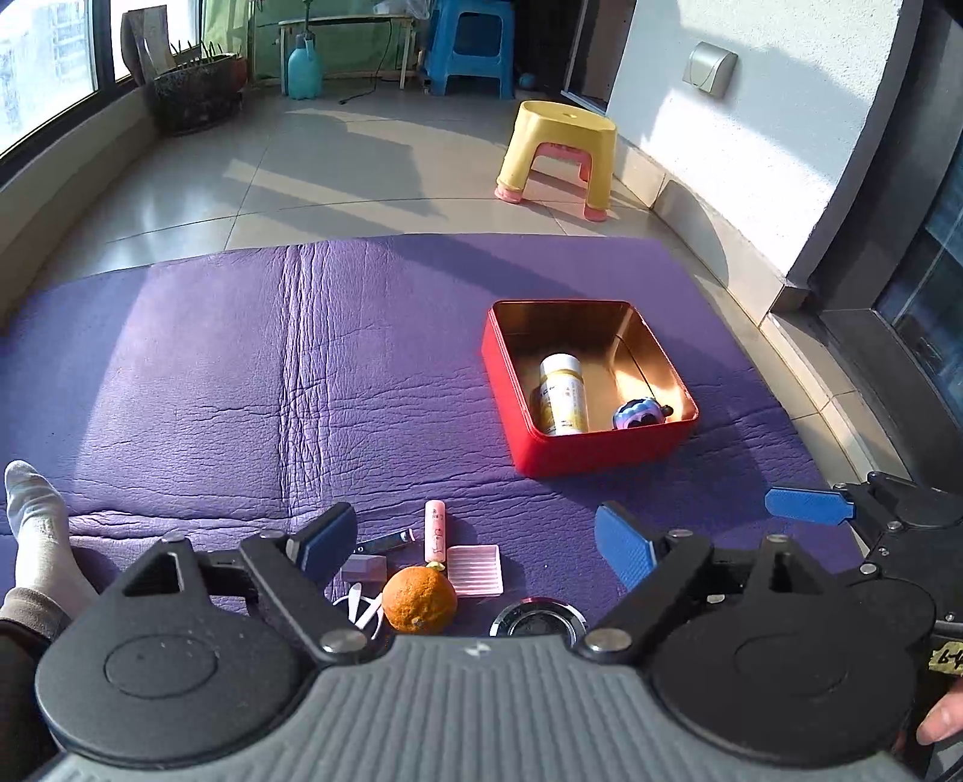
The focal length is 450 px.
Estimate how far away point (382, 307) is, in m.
0.547
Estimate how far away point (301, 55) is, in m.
1.171
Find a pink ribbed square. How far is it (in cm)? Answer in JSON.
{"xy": [476, 570], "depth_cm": 34.8}
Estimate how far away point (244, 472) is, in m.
0.382
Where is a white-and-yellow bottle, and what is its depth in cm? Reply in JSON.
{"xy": [563, 394], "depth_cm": 41.8}
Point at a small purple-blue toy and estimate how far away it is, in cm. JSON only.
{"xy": [640, 415], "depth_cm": 40.8}
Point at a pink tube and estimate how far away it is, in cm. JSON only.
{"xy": [435, 533], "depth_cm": 35.5}
